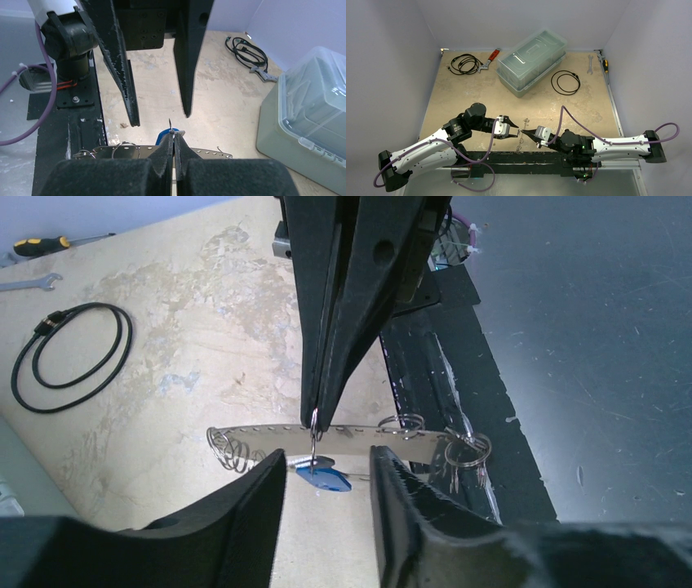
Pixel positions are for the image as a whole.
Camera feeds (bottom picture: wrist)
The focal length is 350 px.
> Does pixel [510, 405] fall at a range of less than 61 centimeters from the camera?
Yes.
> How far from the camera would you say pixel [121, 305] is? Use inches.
Roughly 21.1 inches.
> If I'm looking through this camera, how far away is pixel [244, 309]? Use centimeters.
Roughly 48.3 centimeters.
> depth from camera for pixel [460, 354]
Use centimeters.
Around 38.4 centimeters.
